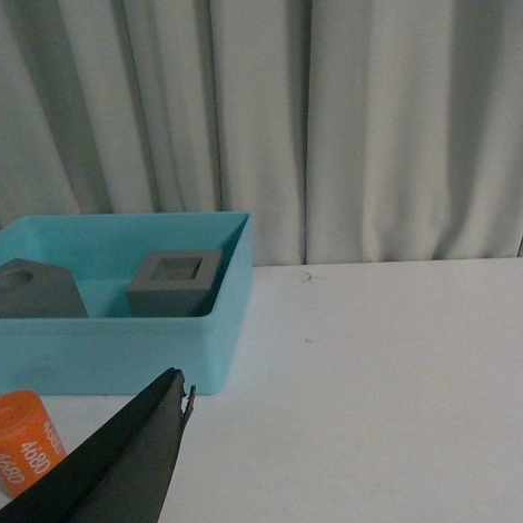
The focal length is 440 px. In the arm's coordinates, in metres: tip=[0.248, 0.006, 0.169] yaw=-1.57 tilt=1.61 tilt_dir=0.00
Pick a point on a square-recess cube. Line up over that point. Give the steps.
Square-recess cube: at (174, 284)
Spot straight below the gripper: below the image
Error right in the image ≈ -0.159 m
Error up in the image ≈ 0.338 m
Image right, in the arm's axes = (cos(yaw), sin(yaw)) = (cos(-1.57), sin(-1.57)) = (0.001, -1.000)
Image up, in the arm's axes = (-sin(yaw), cos(yaw)) = (1.000, 0.001)
Move = error right × image right + error up × image up = -0.159 × (0.001, -1.000) + 0.338 × (1.000, 0.001) = (0.338, 0.159) m
New position = tip + move = (0.248, 0.006) + (0.338, 0.159) = (0.586, 0.165) m
Distance to move = √(0.338² + 0.159²) = 0.374 m
Lined up before the move (within 0.02 m)? 0.374 ≥ 0.02, so no
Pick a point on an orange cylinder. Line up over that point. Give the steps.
Orange cylinder: at (13, 431)
Spot straight below the gripper: below the image
Error right in the image ≈ -0.229 m
Error up in the image ≈ 0.150 m
Image right, in the arm's axes = (cos(yaw), sin(yaw)) = (cos(-1.57), sin(-1.57)) = (0.001, -1.000)
Image up, in the arm's axes = (-sin(yaw), cos(yaw)) = (1.000, 0.001)
Move = error right × image right + error up × image up = -0.229 × (0.001, -1.000) + 0.150 × (1.000, 0.001) = (0.150, 0.229) m
New position = tip + move = (0.248, 0.006) + (0.150, 0.229) = (0.398, 0.235) m
Distance to move = √(0.150² + 0.229²) = 0.274 m
Lined up before the move (within 0.02 m)? 0.274 ≥ 0.02, so no
